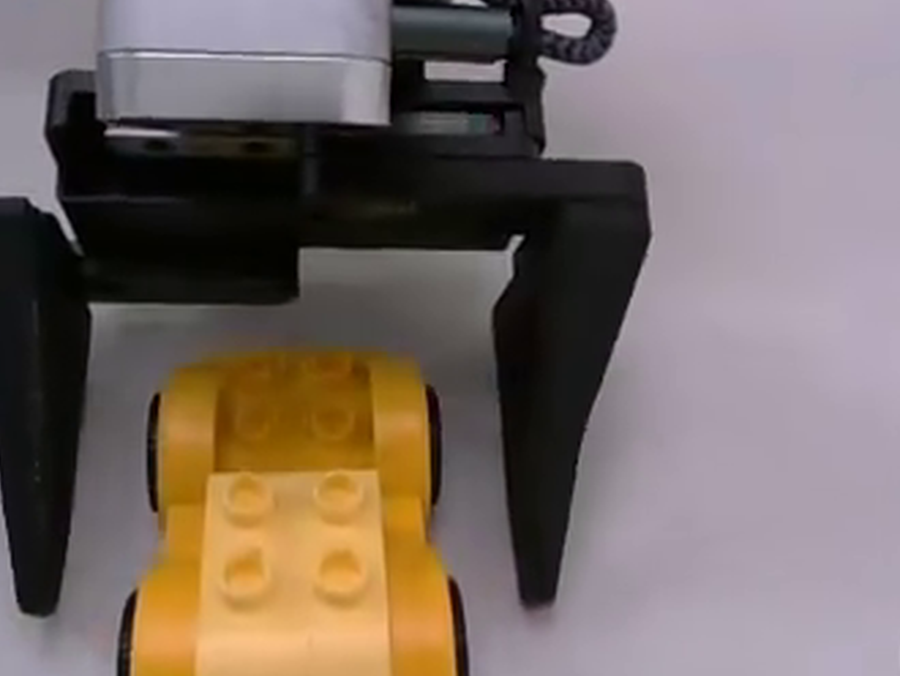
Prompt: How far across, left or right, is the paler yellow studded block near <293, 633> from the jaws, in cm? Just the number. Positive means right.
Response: -1.6

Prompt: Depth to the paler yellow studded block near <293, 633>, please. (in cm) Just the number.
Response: 17.6

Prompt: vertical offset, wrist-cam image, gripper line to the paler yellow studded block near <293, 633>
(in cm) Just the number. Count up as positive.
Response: -6.5

